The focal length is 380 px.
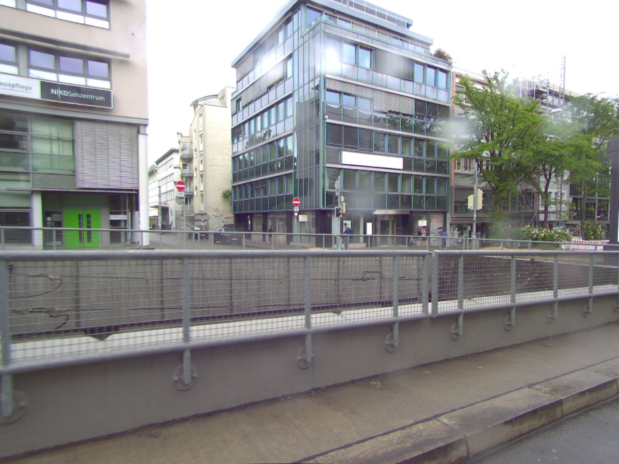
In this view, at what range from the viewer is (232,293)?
36.8ft

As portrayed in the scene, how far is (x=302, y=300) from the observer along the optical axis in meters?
12.7

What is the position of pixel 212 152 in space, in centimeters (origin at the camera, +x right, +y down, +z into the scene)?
(-1374, -1071, 5311)

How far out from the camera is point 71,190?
66.8ft

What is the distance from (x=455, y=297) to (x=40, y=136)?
21532 millimetres

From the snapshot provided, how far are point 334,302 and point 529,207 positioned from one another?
35.3 metres

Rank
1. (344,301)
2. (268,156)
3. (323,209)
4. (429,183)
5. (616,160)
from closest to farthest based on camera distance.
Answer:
(344,301), (616,160), (323,209), (268,156), (429,183)

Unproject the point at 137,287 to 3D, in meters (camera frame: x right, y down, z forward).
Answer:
(-4.54, 1.40, 9.80)

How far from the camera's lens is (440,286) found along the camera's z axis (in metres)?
4.01

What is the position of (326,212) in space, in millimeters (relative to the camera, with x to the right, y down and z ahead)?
(1230, -1392, 28367)

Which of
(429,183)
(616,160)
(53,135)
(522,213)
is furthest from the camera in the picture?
(522,213)

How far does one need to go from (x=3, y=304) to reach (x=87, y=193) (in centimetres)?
1426

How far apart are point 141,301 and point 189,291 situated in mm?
1263

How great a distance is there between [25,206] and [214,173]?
35.8m

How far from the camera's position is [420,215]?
116 feet

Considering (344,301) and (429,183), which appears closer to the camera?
(344,301)

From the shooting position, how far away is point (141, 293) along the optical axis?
9856 mm

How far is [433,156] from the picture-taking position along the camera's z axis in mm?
34807

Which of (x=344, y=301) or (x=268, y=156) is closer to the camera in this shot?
(x=344, y=301)

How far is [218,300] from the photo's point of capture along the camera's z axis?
433 inches

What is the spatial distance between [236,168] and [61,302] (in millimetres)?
33700

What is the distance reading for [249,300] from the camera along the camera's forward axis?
1155 cm

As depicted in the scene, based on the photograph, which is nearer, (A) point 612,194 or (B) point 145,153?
(A) point 612,194
